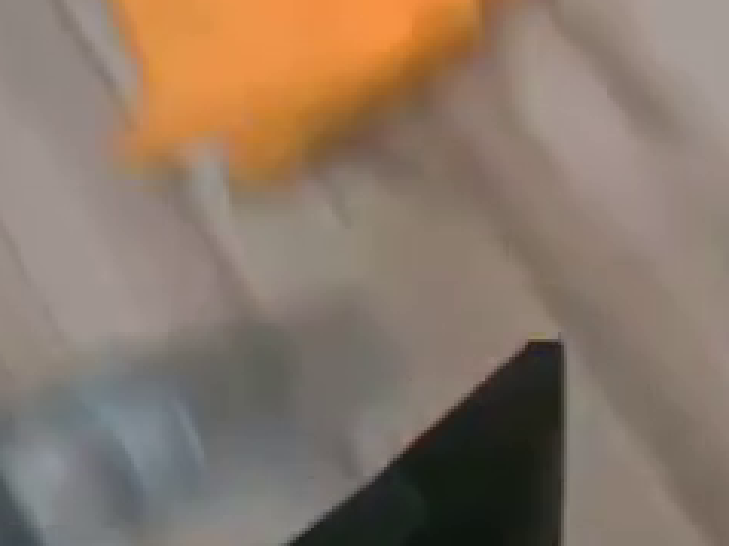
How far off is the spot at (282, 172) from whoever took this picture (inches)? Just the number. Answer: 14.6
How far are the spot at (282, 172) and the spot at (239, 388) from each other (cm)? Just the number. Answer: 8.2
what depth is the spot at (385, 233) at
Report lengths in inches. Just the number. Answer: 14.1
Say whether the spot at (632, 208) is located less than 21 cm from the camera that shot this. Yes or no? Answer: No.
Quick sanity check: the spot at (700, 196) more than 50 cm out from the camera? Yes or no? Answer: No.
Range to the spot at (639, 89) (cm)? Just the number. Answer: 31.8
